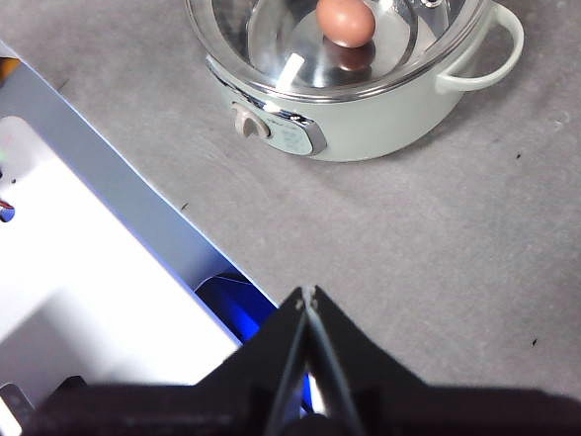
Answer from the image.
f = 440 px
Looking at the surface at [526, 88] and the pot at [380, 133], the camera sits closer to the pot at [380, 133].
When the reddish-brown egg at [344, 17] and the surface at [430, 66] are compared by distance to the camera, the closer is the surface at [430, 66].
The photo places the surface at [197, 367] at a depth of forty-two centimetres.
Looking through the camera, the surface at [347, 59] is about forty-three centimetres away.
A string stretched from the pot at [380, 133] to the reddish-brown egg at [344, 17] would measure eleven centimetres.
